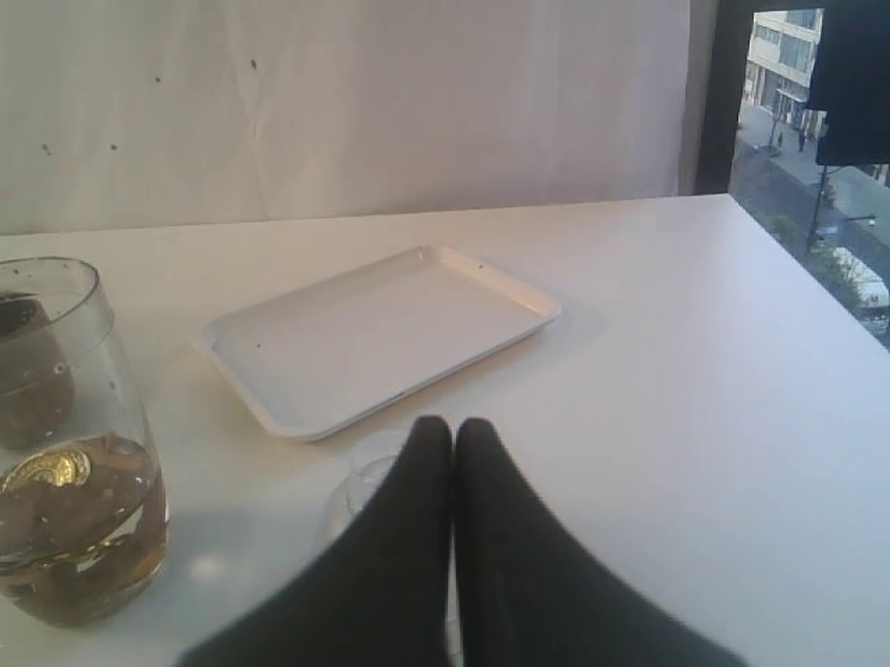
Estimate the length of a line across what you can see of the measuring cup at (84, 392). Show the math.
Real size ≈ 16.3 cm
Edge pixels: (84, 263), (84, 624)
Size in the image = 624 - 263 = 361 px
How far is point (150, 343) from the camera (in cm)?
53.7
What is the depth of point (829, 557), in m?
0.318
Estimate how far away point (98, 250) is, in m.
0.712
